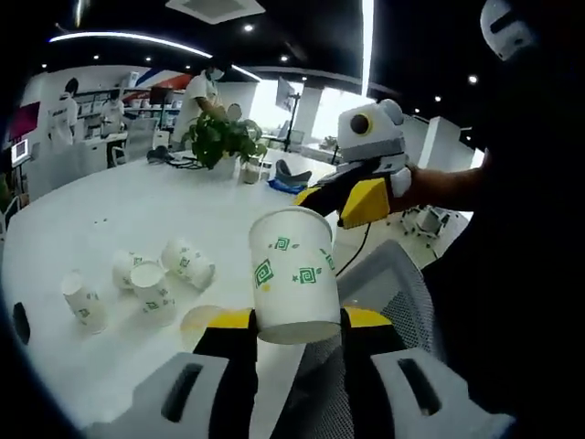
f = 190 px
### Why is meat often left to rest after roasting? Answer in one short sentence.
Resting helps the meat keep more of its juices when it is cut.

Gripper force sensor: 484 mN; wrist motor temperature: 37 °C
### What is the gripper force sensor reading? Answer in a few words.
484 mN

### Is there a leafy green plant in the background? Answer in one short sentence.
Yes, there is a leafy green plant in the background.

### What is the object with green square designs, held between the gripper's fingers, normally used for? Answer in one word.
Drinking

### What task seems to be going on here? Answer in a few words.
Picking up paper cups

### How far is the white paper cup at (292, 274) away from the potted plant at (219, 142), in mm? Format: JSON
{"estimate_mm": 750}

